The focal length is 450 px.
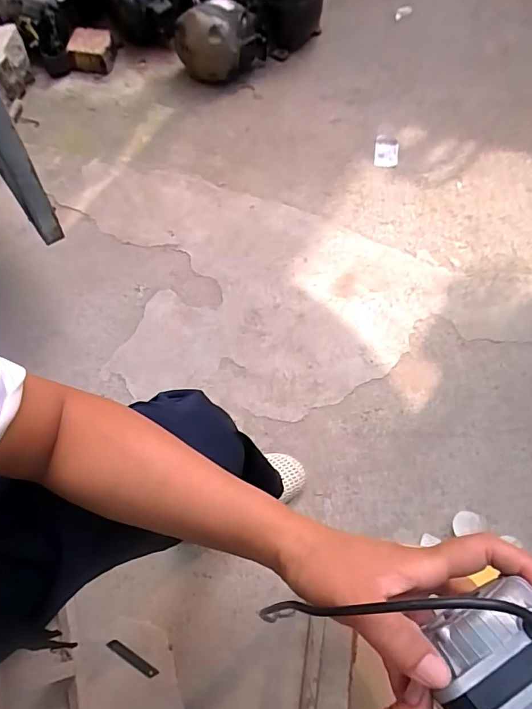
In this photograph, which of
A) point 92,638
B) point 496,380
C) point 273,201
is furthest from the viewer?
point 273,201

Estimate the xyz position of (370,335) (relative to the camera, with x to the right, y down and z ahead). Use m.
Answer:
(0.225, -0.030, 1.037)

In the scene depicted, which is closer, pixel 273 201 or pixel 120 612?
pixel 120 612

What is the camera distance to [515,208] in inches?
49.00

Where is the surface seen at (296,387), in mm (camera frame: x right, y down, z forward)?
(62, 79, 965)

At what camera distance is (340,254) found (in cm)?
115.3

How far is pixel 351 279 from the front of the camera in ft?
3.670

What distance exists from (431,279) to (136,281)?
26.73 inches

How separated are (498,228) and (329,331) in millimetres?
518

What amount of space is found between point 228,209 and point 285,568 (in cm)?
107.9

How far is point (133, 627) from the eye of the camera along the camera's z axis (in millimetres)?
706

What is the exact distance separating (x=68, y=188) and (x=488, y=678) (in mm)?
1356

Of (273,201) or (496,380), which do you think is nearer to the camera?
(496,380)

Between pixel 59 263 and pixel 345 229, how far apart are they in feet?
2.282

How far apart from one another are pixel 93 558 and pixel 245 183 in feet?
3.471

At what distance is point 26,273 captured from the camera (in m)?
1.111

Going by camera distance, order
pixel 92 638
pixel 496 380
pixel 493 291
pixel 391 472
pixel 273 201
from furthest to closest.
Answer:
pixel 273 201 > pixel 493 291 > pixel 496 380 > pixel 391 472 > pixel 92 638

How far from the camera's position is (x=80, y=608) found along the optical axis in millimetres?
716

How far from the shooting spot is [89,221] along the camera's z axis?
1159 mm

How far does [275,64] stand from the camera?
1.527m

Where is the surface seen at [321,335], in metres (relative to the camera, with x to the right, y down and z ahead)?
(0.119, -0.032, 1.036)

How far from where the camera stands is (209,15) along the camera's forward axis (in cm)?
133.7
